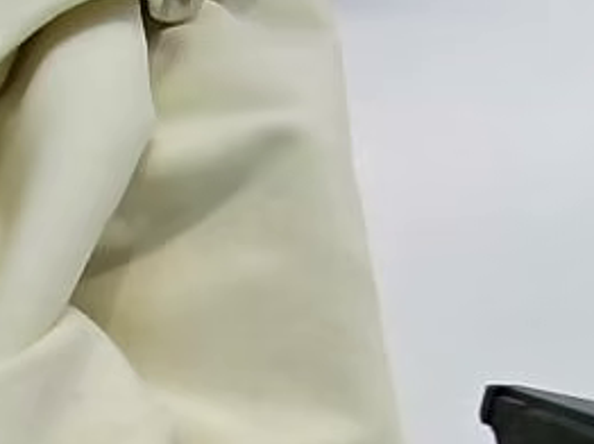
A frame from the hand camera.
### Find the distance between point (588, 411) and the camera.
around 0.085 m

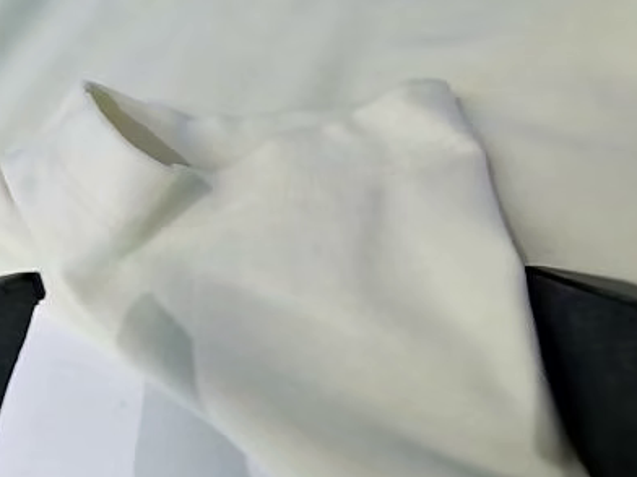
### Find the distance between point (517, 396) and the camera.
around 0.079 m

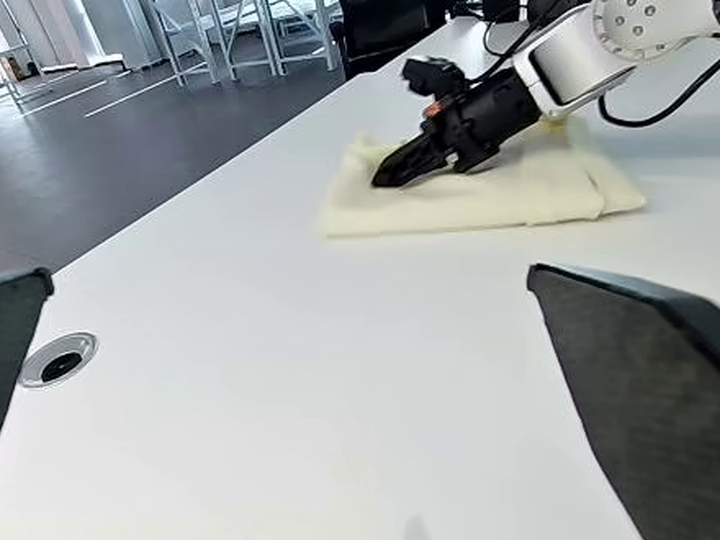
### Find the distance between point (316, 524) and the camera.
around 0.232 m

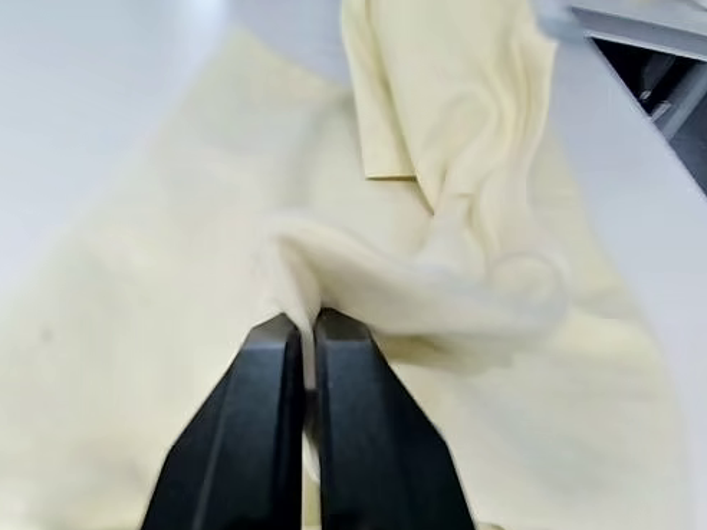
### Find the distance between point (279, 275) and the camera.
around 0.090 m

